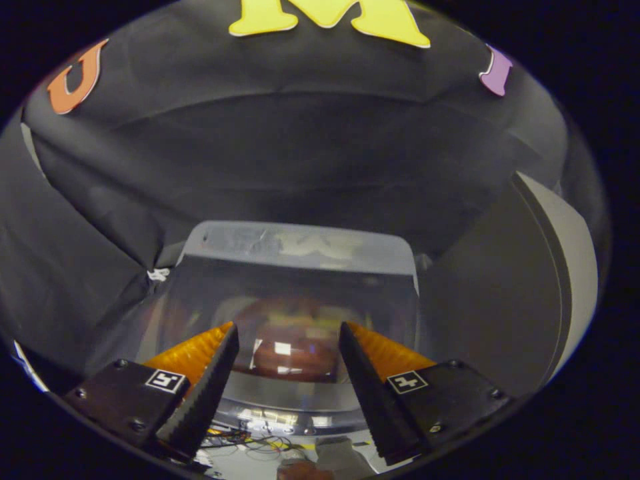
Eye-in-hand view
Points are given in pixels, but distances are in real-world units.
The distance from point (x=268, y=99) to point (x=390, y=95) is 16.1 cm.
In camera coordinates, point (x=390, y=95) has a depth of 20.6 cm.
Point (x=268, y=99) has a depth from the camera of 21.3 cm.
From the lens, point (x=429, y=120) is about 23.8 cm away.
